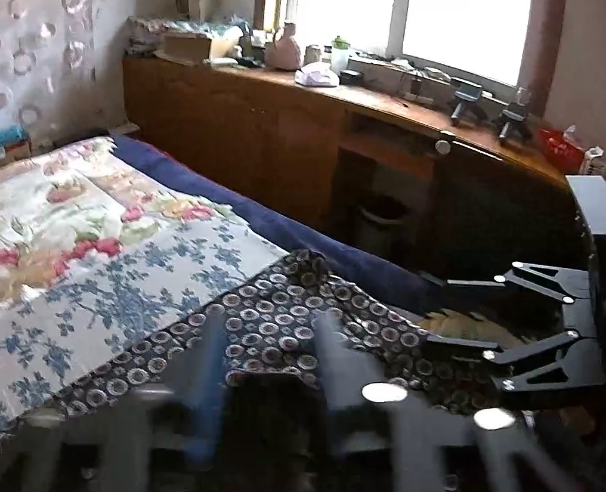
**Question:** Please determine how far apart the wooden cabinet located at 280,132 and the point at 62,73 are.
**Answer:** 127.1 cm.

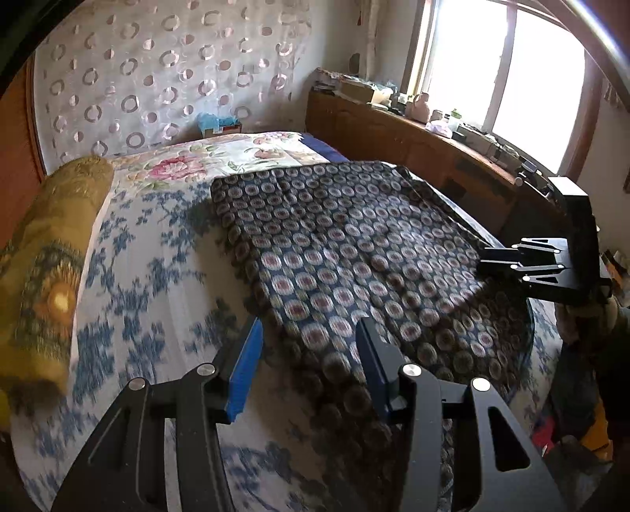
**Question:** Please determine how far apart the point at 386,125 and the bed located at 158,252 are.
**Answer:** 162.0 cm.

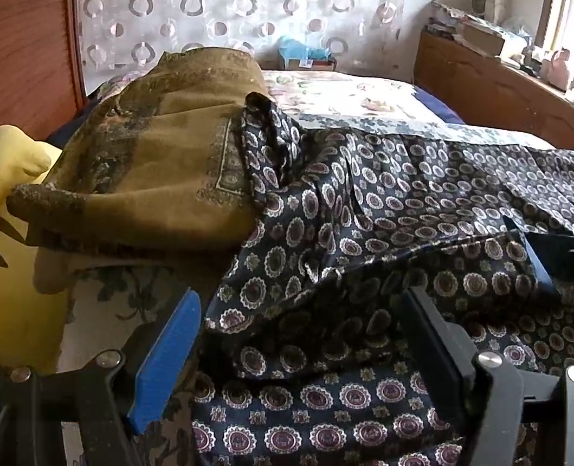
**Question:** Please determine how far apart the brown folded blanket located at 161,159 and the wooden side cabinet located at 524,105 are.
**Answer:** 174.5 cm.

